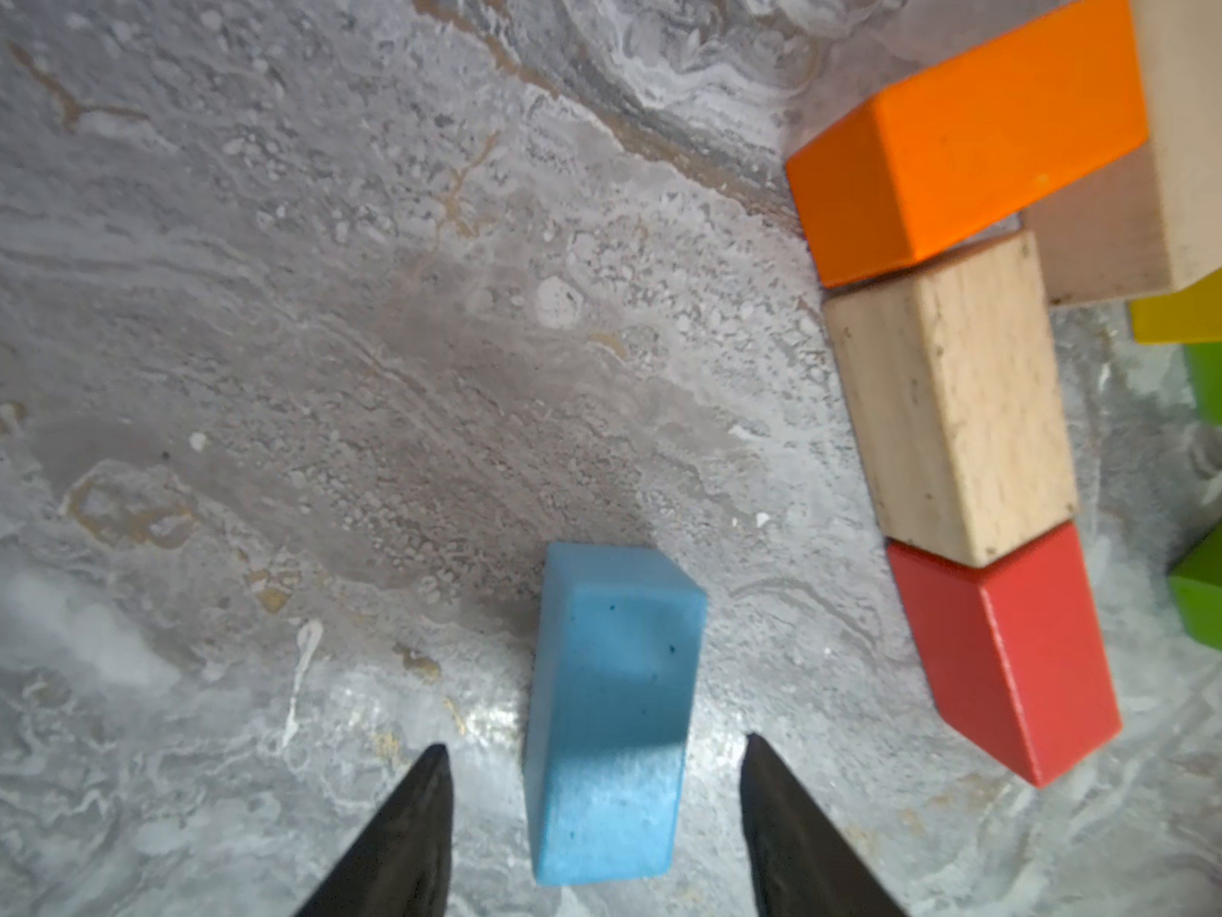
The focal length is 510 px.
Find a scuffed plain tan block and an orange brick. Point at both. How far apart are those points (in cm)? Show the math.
Scuffed plain tan block: at (942, 335), depth ≈ 9.9 cm
Orange brick: at (994, 128), depth ≈ 9.5 cm
Gap across the image ≈ 3.5 cm
Depth gap = 9.9 - 9.5 = 0.4 cm
Straight-line distance = sqrt(gap across the image^2 + depth gap^2) = sqrt(3.5^2 + 0.4^2) = 3.5 cm
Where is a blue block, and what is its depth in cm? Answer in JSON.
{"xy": [622, 622], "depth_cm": 9.5}
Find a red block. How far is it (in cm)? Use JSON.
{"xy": [1003, 622], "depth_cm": 11.3}
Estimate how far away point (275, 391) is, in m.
0.100
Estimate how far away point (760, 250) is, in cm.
11.7
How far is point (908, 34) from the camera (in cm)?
11.8
